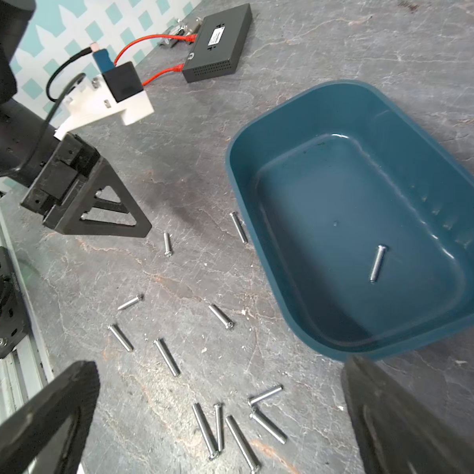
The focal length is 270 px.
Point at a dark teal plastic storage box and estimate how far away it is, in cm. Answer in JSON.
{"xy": [345, 181], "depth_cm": 30.2}
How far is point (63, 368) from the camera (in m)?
0.330
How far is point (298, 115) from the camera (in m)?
0.313
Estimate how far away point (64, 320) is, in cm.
36.3
